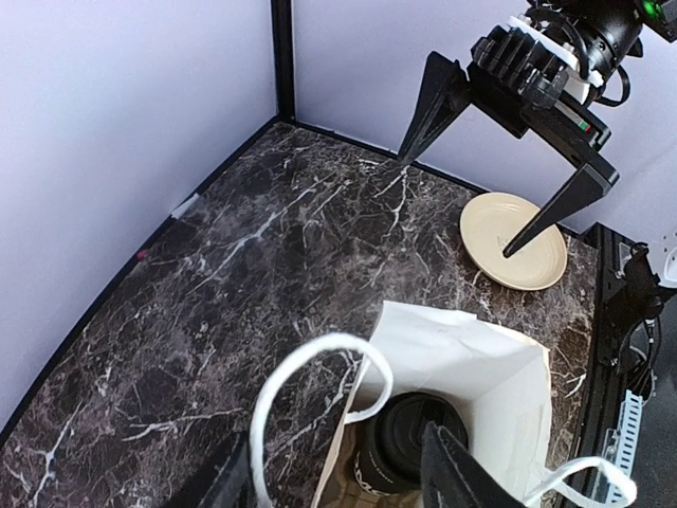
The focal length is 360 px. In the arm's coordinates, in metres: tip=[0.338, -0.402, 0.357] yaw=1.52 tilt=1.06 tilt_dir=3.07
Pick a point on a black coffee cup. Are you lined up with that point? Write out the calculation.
Black coffee cup: pixel (391, 449)
Where the gripper would land, going straight down: (328, 479)
Gap right in the picture ≈ 0.048 m
Gap up in the picture ≈ 0.018 m
Picture right, in the arm's axes = (cos(yaw), sin(yaw)) = (cos(1.52), sin(1.52)) = (0.051, 0.999)
Picture up, in the arm's axes = (-sin(yaw), cos(yaw)) = (-0.999, 0.051)
Move = gap right · picture right + gap up · picture up = 0.048 · (0.051, 0.999) + 0.018 · (-0.999, 0.051) = (-0.016, 0.049) m
New position = tip + move = (0.338, -0.402) + (-0.016, 0.049) = (0.322, -0.353) m
Length of the move = √((-0.016)² + 0.049²) = 0.052 m
Lined up (within 0.02 m)? 0.052 ≥ 0.02, so no
